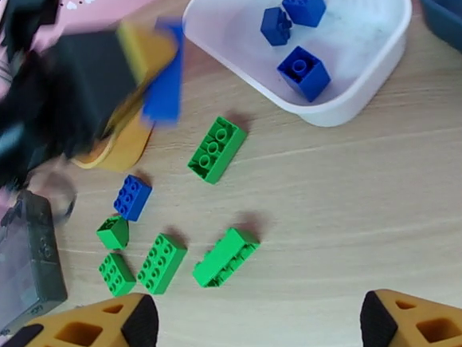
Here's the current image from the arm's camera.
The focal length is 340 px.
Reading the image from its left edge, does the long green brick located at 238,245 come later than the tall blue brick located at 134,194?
Yes.
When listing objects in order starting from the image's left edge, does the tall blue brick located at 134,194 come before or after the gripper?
Before.
